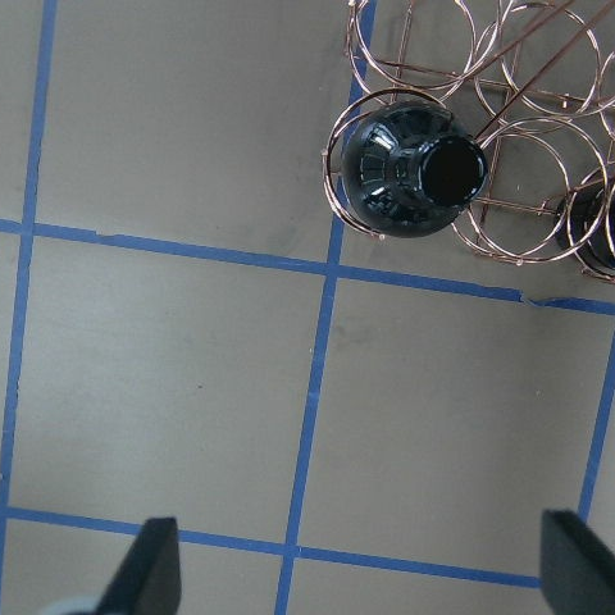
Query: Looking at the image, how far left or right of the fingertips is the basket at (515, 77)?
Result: Approximately 14.5cm right.
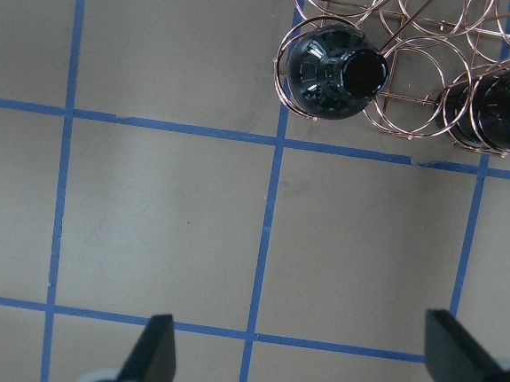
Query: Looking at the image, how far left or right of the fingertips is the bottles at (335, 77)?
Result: Approximately 2.6cm right.
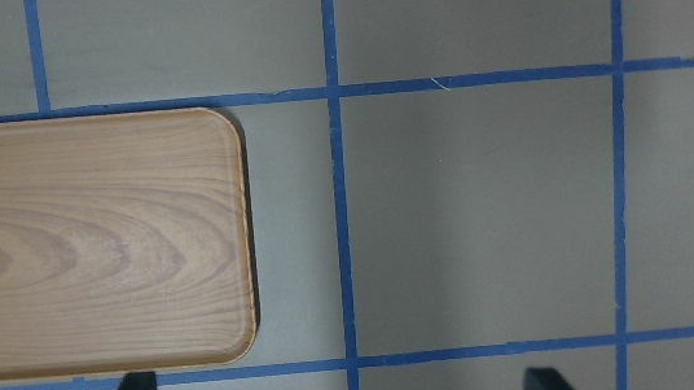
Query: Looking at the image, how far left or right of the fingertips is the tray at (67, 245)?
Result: Approximately 20.6cm left.
